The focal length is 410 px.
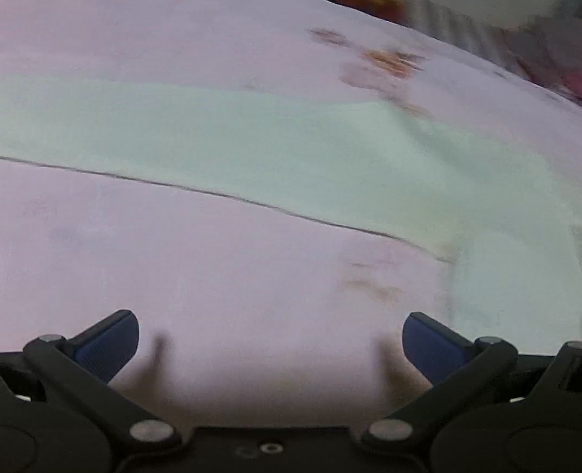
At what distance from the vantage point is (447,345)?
112 mm

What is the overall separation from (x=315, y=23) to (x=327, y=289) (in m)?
0.329

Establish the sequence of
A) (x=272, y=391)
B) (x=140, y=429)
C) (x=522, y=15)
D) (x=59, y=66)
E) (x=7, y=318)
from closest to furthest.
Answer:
(x=140, y=429), (x=7, y=318), (x=272, y=391), (x=59, y=66), (x=522, y=15)

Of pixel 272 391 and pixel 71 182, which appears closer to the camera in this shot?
pixel 272 391

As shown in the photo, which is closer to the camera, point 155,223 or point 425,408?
point 425,408

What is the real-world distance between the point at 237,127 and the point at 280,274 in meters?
0.116

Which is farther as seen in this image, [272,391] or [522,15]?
[522,15]

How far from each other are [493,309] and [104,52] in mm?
345

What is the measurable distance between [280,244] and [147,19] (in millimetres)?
279

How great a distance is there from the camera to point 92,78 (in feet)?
0.837

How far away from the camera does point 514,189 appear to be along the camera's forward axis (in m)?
0.304

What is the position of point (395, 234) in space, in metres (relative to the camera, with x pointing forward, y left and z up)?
(0.245, -0.065, 0.001)

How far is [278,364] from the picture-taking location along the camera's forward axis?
0.179 m

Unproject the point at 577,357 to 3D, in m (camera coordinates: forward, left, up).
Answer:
(0.079, -0.072, -0.031)

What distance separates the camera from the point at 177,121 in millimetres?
254

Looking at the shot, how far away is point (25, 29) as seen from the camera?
0.931 feet

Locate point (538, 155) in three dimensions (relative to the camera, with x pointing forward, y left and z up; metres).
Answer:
(0.351, -0.254, 0.079)

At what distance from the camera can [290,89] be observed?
12.35 inches

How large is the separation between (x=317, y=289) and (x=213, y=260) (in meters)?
0.056

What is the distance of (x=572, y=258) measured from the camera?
26.9 centimetres

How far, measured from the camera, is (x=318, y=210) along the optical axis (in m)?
0.244

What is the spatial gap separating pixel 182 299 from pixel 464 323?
151mm

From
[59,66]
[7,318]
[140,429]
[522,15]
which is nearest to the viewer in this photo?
[140,429]
